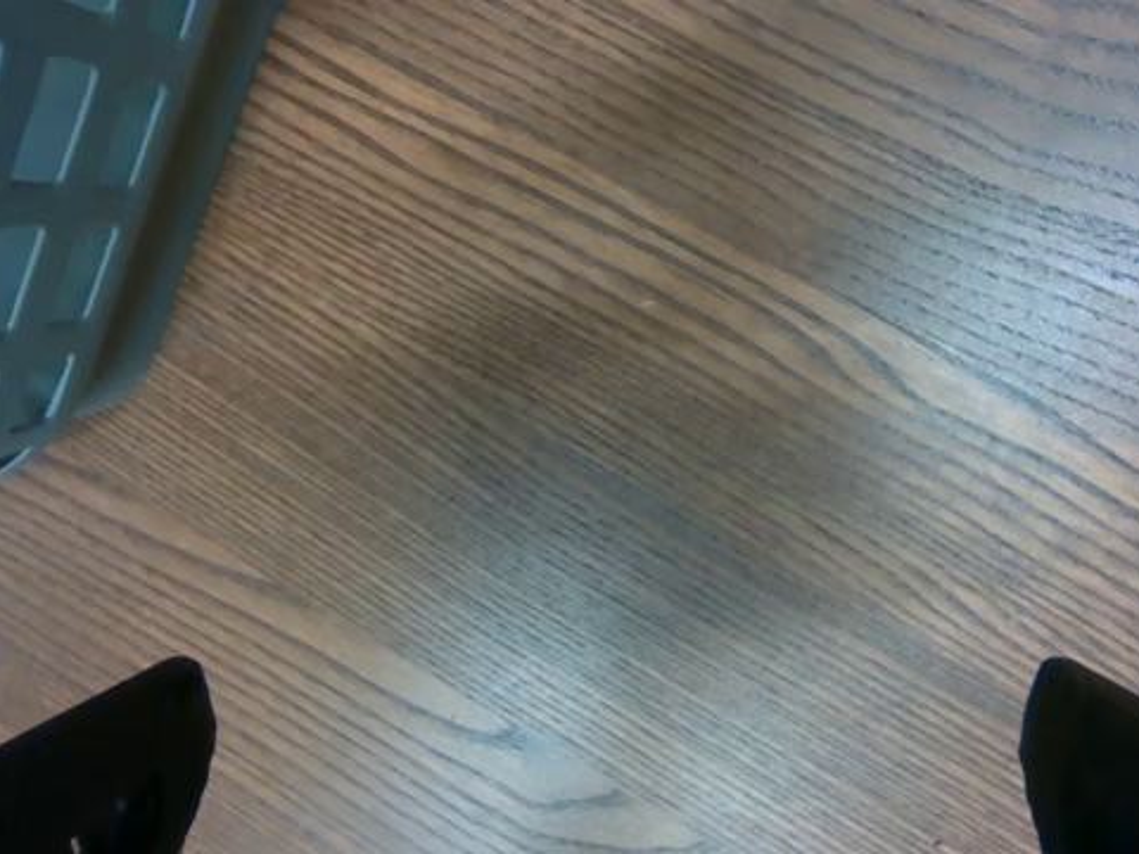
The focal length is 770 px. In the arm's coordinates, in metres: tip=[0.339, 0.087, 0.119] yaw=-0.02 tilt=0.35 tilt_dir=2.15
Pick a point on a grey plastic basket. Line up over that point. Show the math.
Grey plastic basket: pixel (88, 145)
Spot straight below the gripper: (693, 473)
Gap right in the image ≈ -0.133 m
Gap up in the image ≈ 0.081 m
Image right, in the arm's axes = (cos(yaw), sin(yaw)) = (cos(-0.02), sin(-0.02)) = (1.000, -0.020)
Image up, in the arm's axes = (-sin(yaw), cos(yaw)) = (0.020, 1.000)
Move = gap right × image right + gap up × image up = -0.133 × (1.000, -0.020) + 0.081 × (0.020, 1.000) = (-0.131, 0.084) m
New position = tip + move = (0.339, 0.087) + (-0.131, 0.084) = (0.208, 0.171) m
Distance to move = √((-0.131)² + 0.084²) = 0.156 m
Already lined up (within 0.02 m)? 0.156 ≥ 0.02, so no
